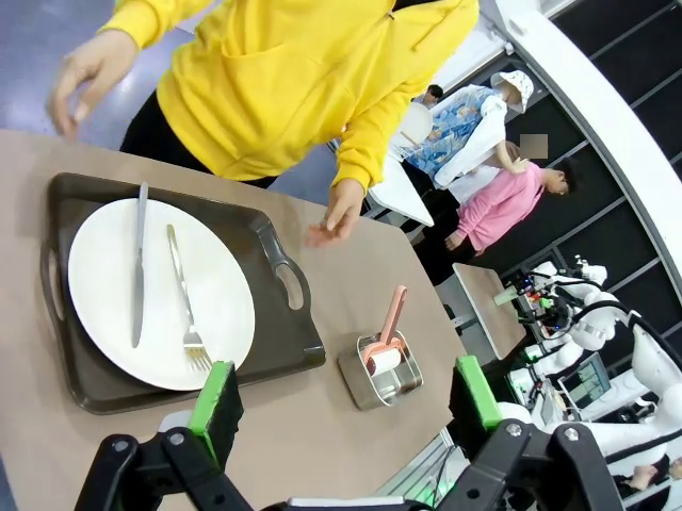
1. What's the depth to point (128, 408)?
Approximately 0.324 m
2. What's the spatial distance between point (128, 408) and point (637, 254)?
Approximately 4.351 m
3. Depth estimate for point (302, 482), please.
Approximately 0.444 m
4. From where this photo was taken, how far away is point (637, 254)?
Approximately 3.170 m
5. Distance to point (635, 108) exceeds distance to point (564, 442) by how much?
Approximately 2.880 m
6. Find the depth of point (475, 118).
Approximately 1.944 m
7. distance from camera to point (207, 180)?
Approximately 0.625 m
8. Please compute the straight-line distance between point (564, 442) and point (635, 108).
Approximately 4.489 m
